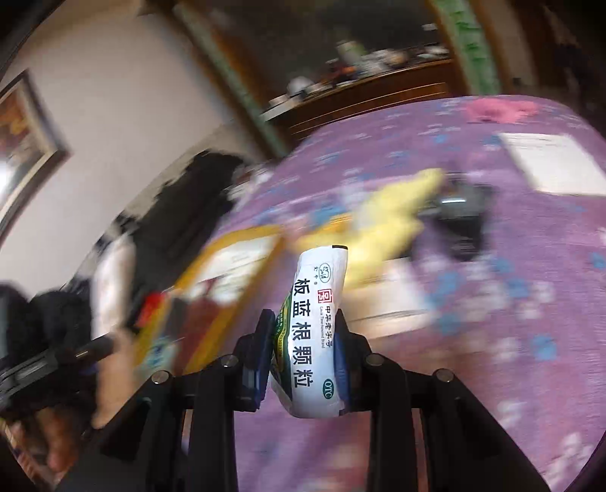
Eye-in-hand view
What depth would a depth sensor at the camera report for the spot at x=331, y=371?
(A) 8.8 cm (B) 5.2 cm
Answer:
(A)
Could you estimate how far the spot at x=279, y=188 is from the camera?
(A) 92.4 cm (B) 52.1 cm
Answer:
(B)
How much distance separates the camera from the spot at x=385, y=115?
(A) 54.8 cm (B) 122.5 cm (C) 81.9 cm
Answer:
(A)
